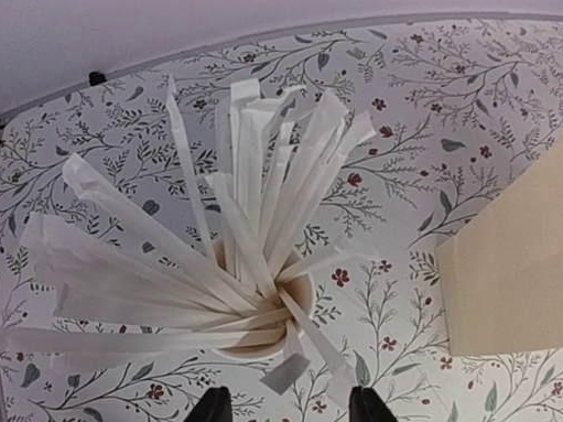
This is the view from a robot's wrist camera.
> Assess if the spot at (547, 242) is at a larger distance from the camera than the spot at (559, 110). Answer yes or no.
No.
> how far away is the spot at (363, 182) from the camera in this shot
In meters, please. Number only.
0.388
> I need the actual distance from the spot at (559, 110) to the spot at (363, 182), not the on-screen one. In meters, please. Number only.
0.338
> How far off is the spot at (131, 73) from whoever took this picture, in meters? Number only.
0.459
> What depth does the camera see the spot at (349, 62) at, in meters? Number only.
0.451
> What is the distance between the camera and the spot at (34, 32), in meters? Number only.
0.366
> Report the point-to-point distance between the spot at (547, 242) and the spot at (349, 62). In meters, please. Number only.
0.347
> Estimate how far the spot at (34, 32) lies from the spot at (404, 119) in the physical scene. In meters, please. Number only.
0.473
